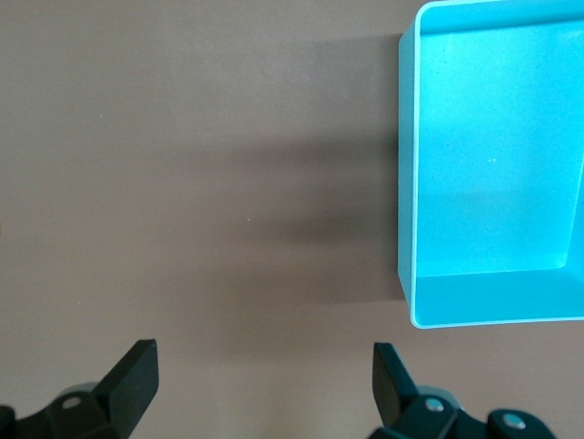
[request] Say how far pixel (452, 158) is from pixel (73, 391). Give it in metres. No need to be exact.
[reply] They're about 0.44 m apart.
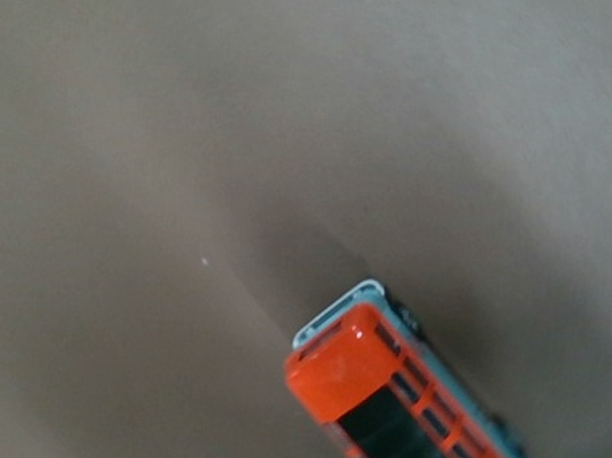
[request] Say how far pixel (580, 224) is from pixel (506, 423). Give it in metres. No need to be exact.
[reply] They're about 0.09 m apart.
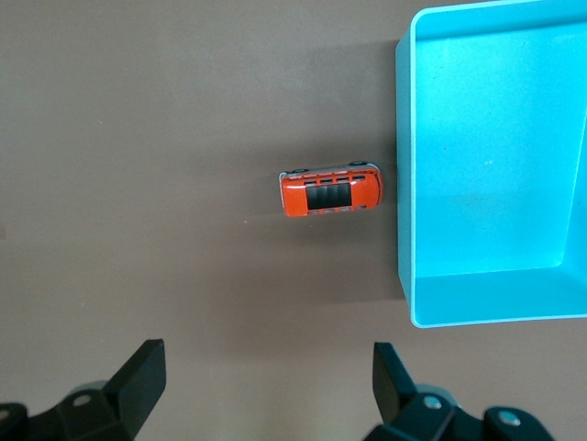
[request] Say how far pixel (235, 70) is from pixel (370, 132). Give it in metres. No need to be exact.
[reply] They're about 0.17 m apart.
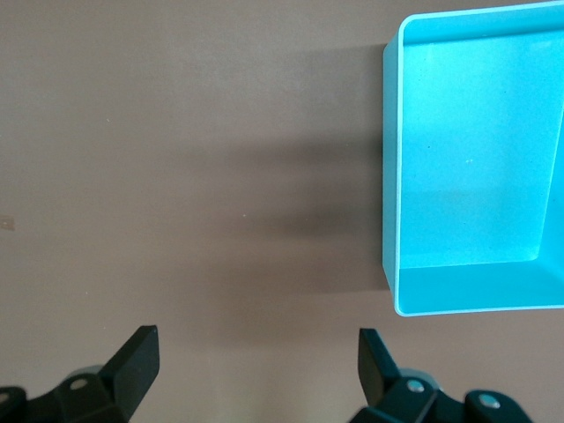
[request] Say how far pixel (75, 231) is from pixel (270, 376). Give it in metres. No need to be exact.
[reply] They're about 0.37 m apart.
